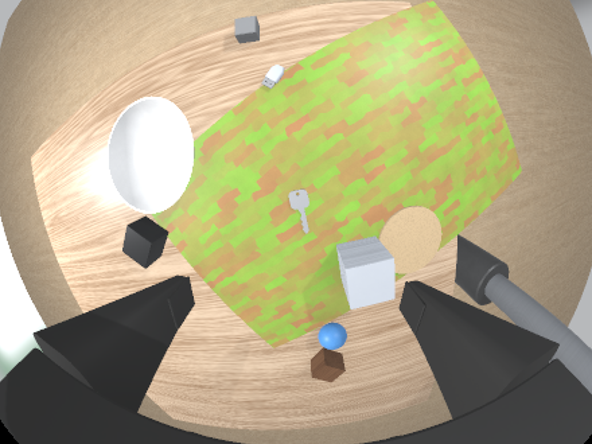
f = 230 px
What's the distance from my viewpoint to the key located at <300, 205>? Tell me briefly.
It's roughly 27.3cm from the lens.

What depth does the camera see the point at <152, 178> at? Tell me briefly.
Approximately 26.5cm.

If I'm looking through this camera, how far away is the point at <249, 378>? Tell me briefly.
It's roughly 38.2cm from the lens.

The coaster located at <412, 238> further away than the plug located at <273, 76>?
yes

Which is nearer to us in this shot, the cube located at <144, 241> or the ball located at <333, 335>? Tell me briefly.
I'd say the cube.

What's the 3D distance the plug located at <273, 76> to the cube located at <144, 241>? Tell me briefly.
I'd say 25.6cm.

